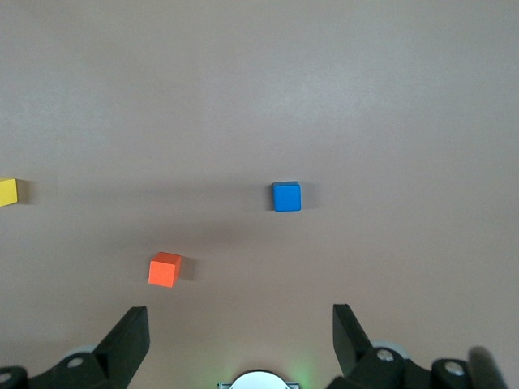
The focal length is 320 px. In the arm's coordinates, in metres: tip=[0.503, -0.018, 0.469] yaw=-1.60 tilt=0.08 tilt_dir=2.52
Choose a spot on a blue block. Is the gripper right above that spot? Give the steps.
Blue block: at (287, 192)
Where the gripper would land: (264, 181)
Offset right in the picture: about 0.043 m
Offset up in the picture: about -0.013 m
Picture right, in the arm's axes = (cos(yaw), sin(yaw)) = (cos(-1.60), sin(-1.60)) = (-0.029, -1.000)
Picture up, in the arm's axes = (-sin(yaw), cos(yaw)) = (1.000, -0.029)
Move = offset right * picture right + offset up * picture up = 0.043 * (-0.029, -1.000) + (-0.013) * (1.000, -0.029) = (-0.014, -0.043) m
Goal = tip + move = (0.503, -0.018) + (-0.014, -0.043) = (0.489, -0.061) m
Length of the move = sqrt((-0.014)^2 + (-0.043)^2) = 0.045 m
Lined up (within 0.02 m)? 0.045 >= 0.02, so no
